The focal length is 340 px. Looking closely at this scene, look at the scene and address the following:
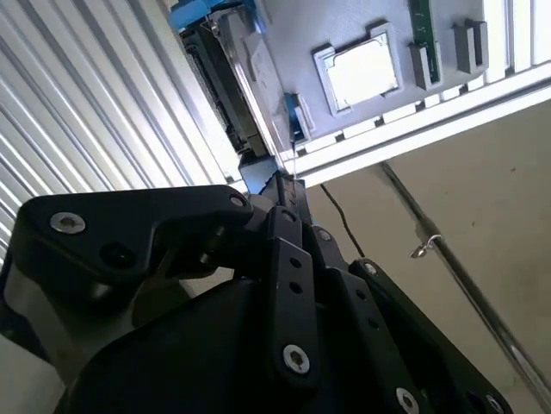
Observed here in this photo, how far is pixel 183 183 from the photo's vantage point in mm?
367

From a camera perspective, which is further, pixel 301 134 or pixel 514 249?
pixel 514 249

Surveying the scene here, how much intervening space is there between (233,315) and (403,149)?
306 mm

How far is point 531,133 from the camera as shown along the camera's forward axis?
1.18 m

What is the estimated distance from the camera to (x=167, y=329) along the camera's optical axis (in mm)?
67

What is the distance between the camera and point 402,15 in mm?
271

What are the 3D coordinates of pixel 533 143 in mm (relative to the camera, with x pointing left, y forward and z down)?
(-919, 1194, -218)

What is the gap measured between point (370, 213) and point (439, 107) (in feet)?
3.53

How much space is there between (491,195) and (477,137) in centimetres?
26.4

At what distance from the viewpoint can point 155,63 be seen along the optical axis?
0.979ft

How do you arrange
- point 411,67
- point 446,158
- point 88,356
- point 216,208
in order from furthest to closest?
1. point 446,158
2. point 411,67
3. point 216,208
4. point 88,356

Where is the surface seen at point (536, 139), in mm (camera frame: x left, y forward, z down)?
(-925, 1187, -232)

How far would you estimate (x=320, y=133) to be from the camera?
320 mm

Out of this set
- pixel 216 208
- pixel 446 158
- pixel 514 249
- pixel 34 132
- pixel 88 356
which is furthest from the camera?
pixel 514 249

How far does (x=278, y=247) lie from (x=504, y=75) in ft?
1.04

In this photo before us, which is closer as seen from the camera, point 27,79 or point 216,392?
point 216,392

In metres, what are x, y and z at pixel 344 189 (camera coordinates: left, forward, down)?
(-0.269, 1.299, -0.061)

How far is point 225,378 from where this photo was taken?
6.4cm

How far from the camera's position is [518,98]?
309 millimetres

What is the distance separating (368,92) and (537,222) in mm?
1479

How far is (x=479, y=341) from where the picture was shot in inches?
70.55
